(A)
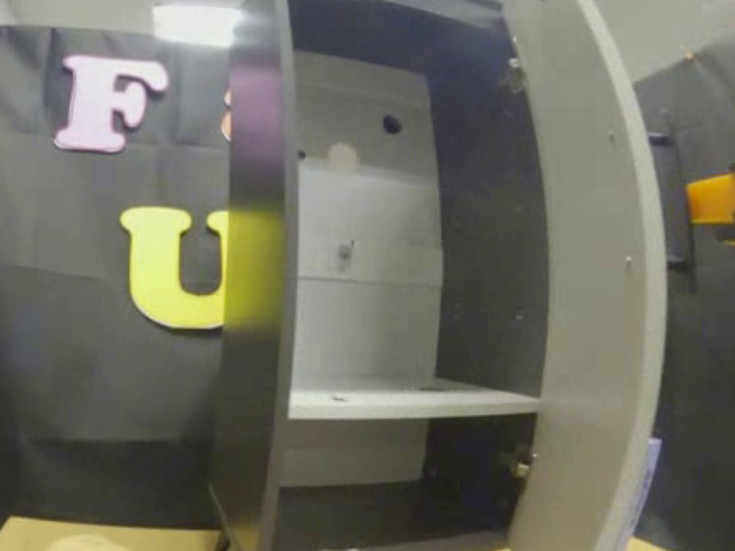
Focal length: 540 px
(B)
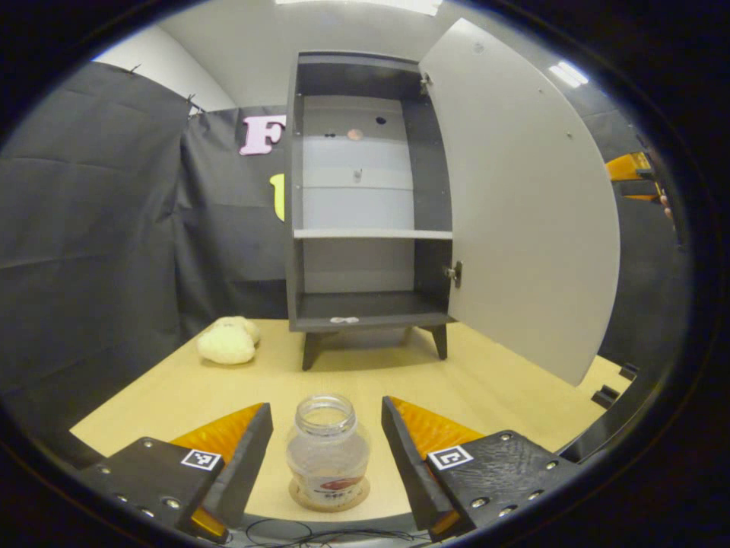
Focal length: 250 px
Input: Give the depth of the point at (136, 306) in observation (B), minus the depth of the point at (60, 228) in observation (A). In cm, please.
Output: -39.6 centimetres
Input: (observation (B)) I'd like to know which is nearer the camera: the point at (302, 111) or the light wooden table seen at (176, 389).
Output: The light wooden table seen at (176, 389)
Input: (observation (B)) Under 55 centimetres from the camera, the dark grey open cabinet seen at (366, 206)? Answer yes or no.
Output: No
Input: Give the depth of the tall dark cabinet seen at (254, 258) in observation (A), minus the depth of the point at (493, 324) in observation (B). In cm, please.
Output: 29.9 centimetres
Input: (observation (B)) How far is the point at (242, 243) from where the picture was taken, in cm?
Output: About 100.6 centimetres
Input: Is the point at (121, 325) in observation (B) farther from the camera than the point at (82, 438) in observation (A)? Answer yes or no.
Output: No
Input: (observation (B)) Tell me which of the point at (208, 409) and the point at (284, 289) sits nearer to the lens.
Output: The point at (208, 409)
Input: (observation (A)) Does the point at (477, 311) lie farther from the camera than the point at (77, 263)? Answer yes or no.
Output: No
